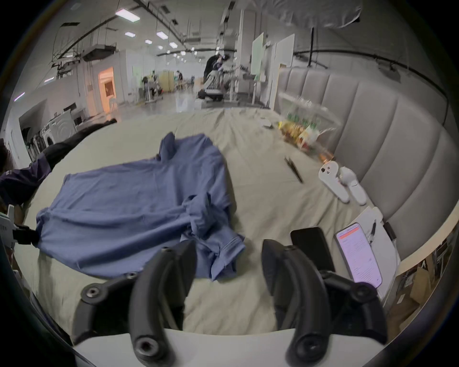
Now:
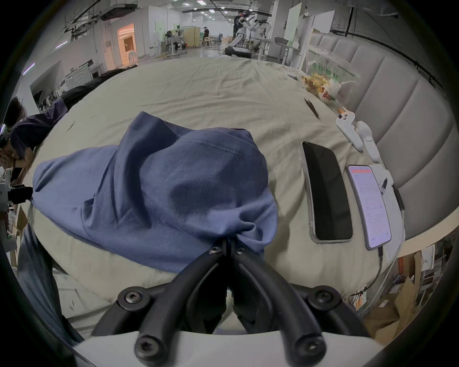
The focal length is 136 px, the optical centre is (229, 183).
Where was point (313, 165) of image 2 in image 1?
hidden
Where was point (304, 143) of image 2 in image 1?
[292, 232]
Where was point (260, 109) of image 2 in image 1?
[244, 195]
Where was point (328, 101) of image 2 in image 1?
[308, 150]
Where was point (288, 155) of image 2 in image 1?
hidden
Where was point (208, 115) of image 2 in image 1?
hidden
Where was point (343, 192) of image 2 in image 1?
[332, 269]
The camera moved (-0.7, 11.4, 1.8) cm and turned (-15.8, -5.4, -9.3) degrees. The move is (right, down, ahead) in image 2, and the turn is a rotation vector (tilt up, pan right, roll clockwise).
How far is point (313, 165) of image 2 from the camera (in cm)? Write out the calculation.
Same point in image 1: hidden, so can't triangulate
Estimated depth ≈ 18.0 cm
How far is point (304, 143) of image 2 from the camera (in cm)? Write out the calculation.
Same point in image 1: (292, 232)
Lens distortion: too large to triangulate
Estimated depth ≈ 20.1 cm
